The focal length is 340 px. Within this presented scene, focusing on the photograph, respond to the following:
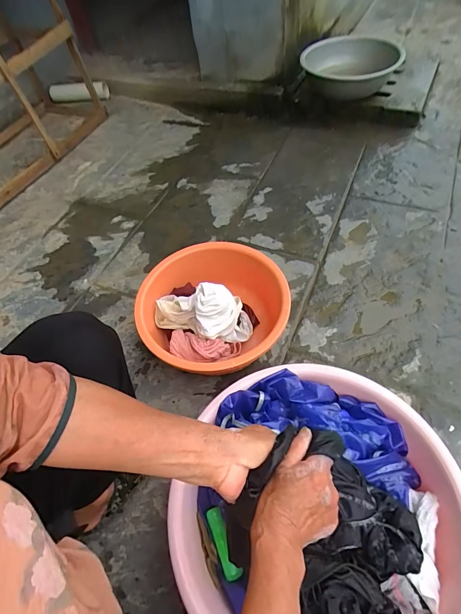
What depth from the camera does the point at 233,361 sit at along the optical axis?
0.673 meters

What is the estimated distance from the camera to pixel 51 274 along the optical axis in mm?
1072

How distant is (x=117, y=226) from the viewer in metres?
1.176

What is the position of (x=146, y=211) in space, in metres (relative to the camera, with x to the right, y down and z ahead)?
(-0.313, -0.356, 1.258)

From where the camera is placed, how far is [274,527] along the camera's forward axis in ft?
1.051

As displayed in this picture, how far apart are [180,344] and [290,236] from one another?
508 mm

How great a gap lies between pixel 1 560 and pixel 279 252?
0.907 meters

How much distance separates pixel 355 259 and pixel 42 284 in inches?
37.80

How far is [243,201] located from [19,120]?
1.290 m

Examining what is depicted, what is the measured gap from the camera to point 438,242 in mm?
968

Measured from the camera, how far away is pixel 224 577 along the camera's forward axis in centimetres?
51.8

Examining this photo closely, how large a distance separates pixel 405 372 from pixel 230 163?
3.177 feet

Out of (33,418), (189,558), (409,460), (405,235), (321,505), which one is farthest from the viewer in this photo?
(405,235)

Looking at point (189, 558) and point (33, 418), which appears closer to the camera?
point (33, 418)

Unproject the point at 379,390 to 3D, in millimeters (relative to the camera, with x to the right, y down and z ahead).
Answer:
(260, 146, 588)

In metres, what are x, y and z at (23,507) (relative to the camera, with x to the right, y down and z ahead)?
(-0.166, 0.162, 0.271)

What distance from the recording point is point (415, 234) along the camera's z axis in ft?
3.281

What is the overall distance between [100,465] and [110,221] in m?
1.026

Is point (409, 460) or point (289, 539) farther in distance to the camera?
point (409, 460)

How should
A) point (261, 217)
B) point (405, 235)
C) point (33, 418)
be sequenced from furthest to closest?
point (261, 217)
point (405, 235)
point (33, 418)

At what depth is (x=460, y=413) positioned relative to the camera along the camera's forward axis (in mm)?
706

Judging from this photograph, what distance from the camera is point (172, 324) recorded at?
0.819 m

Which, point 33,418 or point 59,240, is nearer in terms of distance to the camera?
point 33,418
